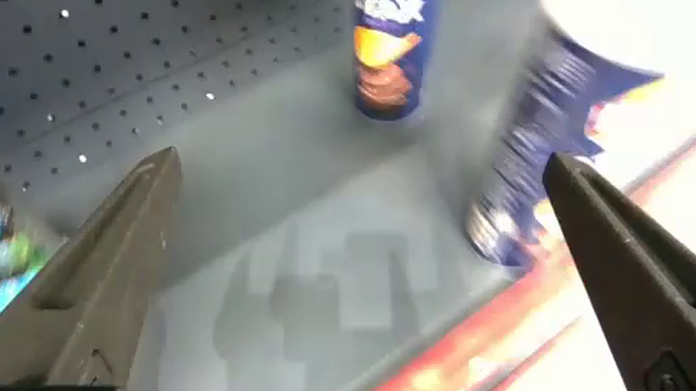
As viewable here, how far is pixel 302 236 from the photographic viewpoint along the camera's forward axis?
36.9 cm

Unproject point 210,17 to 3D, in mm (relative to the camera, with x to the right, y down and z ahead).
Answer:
(-116, -150, 391)

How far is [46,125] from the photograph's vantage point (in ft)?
1.196

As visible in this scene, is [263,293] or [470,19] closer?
[263,293]

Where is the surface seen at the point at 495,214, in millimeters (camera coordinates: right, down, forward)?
(98, 13, 316)

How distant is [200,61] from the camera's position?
41.0 centimetres

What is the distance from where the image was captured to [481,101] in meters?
0.438

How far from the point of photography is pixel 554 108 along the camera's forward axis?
228mm

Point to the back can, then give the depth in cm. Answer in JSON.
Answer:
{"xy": [391, 20], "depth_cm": 33.9}

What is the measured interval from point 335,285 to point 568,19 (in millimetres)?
228

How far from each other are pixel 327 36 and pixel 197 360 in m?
0.328

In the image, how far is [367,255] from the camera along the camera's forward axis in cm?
35.8

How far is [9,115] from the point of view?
343 millimetres

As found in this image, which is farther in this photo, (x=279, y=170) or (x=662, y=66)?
(x=279, y=170)

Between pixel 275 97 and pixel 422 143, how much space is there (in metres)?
0.150

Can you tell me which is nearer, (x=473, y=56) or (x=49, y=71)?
(x=49, y=71)

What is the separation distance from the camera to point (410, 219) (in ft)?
1.226

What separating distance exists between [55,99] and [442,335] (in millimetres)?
339
